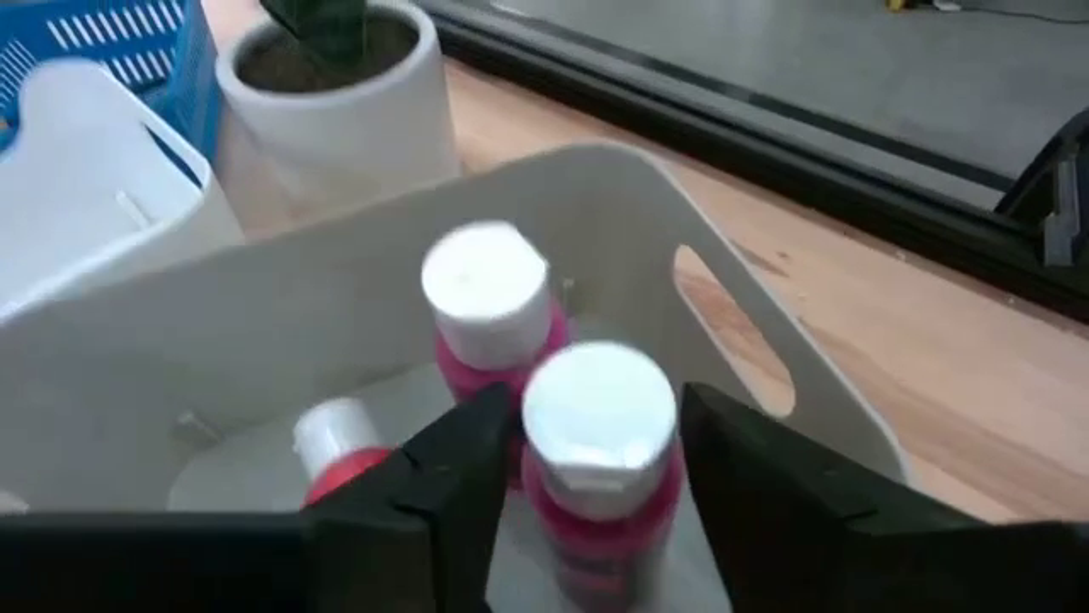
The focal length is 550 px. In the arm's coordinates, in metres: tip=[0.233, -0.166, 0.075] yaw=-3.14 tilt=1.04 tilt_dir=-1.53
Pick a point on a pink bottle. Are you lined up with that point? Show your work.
Pink bottle: pixel (594, 460)
Going straight down, the gripper lands at: (598, 403)
Error right in the image ≈ -0.002 m
Error up in the image ≈ -0.017 m
Image right, in the arm's axes = (cos(yaw), sin(yaw)) = (cos(-3.14), sin(-3.14)) = (-1.000, -0.002)
Image up, in the arm's axes = (-sin(yaw), cos(yaw)) = (0.002, -1.000)
Move = error right × image right + error up × image up = -0.002 × (-1.000, -0.002) + (-0.017) × (0.002, -1.000) = (0.002, 0.017) m
New position = tip + move = (0.233, -0.166) + (0.002, 0.017) = (0.235, -0.149) m
Length of the move = √(0.002² + 0.017²) = 0.017 m
Lined up (within 0.02 m)? 0.017 < 0.02, so yes
